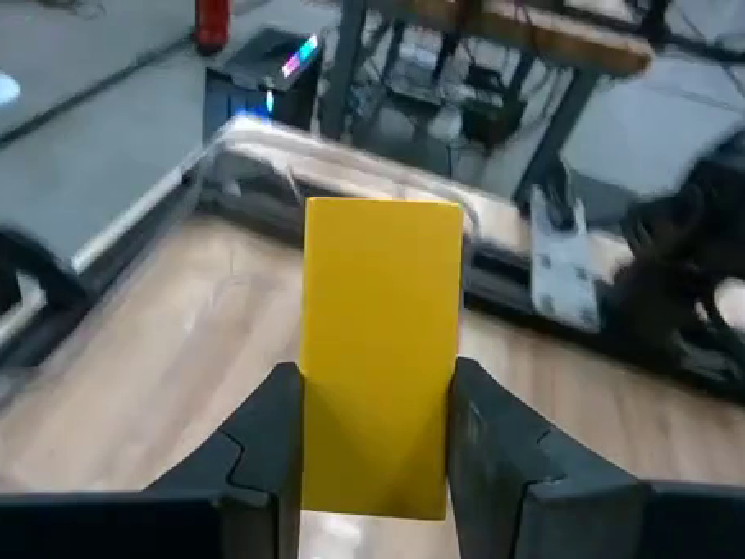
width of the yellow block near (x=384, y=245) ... 2.8 centimeters.
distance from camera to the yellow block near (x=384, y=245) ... 9.7 centimeters.
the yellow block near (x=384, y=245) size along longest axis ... 5.8 centimeters.
